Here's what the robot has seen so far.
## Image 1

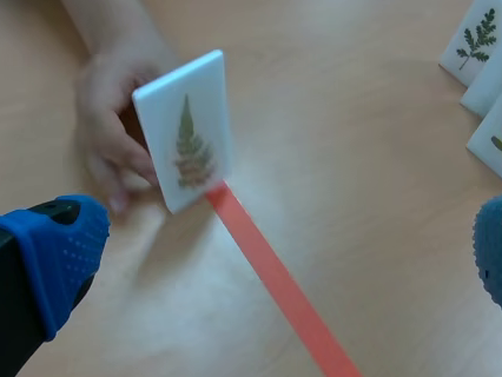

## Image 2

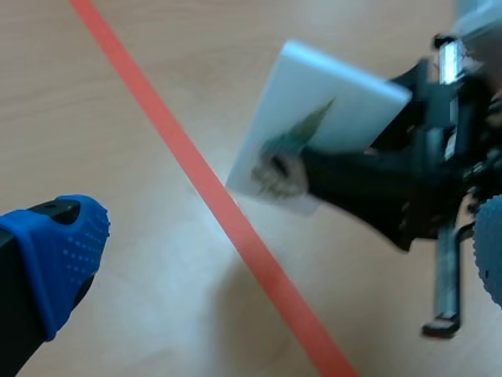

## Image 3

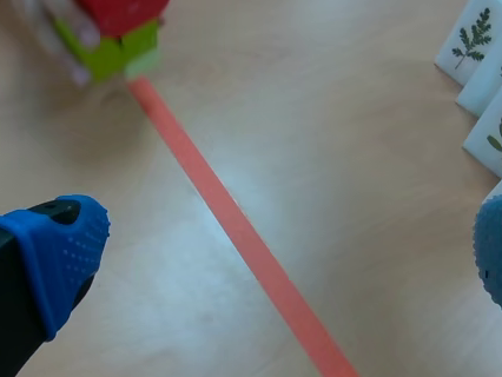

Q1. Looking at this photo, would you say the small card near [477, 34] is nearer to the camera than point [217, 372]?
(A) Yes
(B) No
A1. B

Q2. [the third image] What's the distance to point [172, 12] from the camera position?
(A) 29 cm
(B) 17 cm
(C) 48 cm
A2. C

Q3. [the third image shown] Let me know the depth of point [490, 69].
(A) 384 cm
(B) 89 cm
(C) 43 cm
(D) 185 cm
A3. C

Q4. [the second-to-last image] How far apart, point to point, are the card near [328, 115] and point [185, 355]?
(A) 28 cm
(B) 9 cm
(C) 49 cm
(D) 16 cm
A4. D

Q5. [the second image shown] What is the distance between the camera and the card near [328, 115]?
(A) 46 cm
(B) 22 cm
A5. B

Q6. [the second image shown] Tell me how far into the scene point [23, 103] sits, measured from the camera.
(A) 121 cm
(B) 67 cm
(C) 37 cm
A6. C

